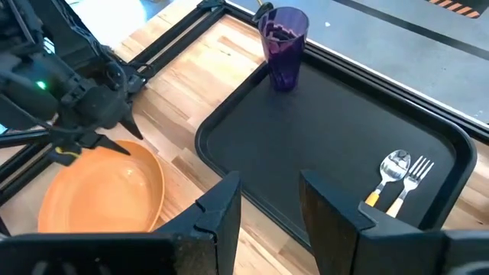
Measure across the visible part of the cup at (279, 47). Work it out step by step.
Actual size ≈ 8.1 cm
Edge pixels: (262, 44), (303, 52)
Size in the image = √((303 − 262)² + (52 − 44)²) = 42 px
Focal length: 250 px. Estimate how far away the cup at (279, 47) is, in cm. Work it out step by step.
Distance from the camera = focal length × actual size ÷ size in the image = 250 × 8.1 ÷ 42 = 48.2 cm
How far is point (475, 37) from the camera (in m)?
1.573
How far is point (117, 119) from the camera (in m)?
0.389
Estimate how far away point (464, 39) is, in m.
1.578
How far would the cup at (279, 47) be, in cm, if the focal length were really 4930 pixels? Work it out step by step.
Distance from the camera = focal length × actual size ÷ size in the image = 4930 × 8.1 ÷ 42 = 950.8 cm
